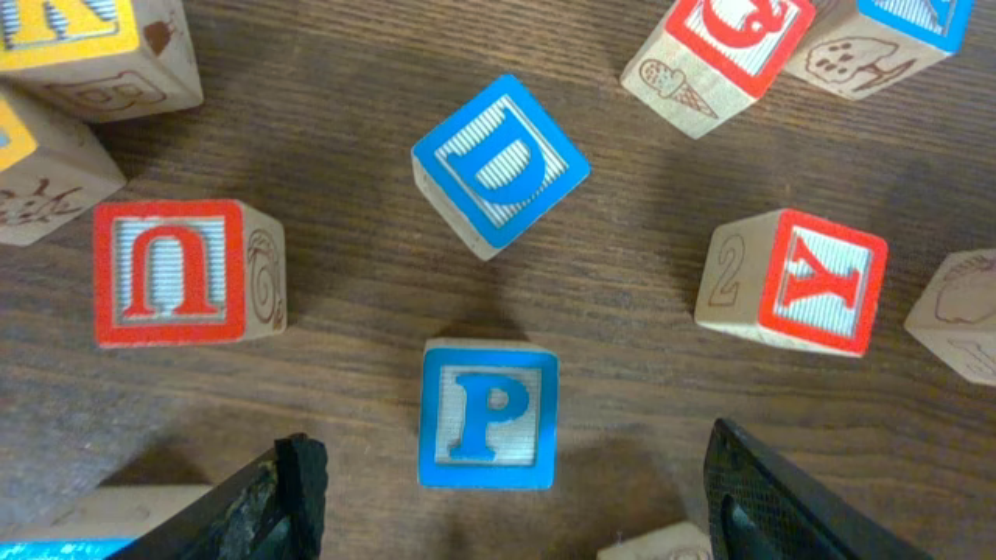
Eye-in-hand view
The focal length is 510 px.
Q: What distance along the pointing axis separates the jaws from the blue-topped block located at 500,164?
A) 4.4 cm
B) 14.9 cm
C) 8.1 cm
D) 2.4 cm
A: A)
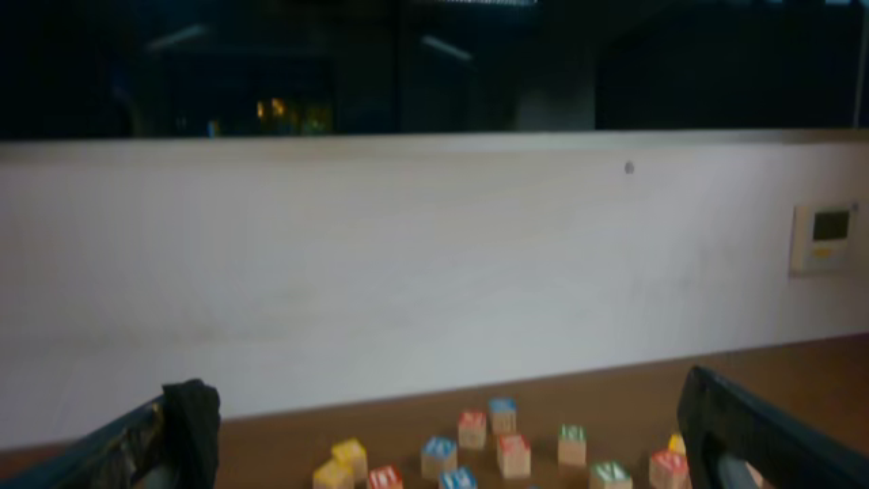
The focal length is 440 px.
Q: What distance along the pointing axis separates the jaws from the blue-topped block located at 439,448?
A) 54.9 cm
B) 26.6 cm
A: B)
